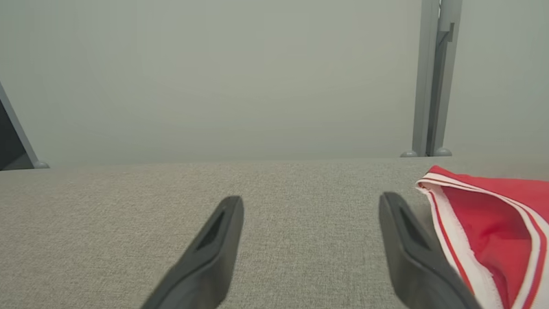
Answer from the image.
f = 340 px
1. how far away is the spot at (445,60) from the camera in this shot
64.3 cm.
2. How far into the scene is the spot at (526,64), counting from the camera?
Roughly 61.3 cm from the viewpoint.
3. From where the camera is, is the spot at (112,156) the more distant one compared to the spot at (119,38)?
yes
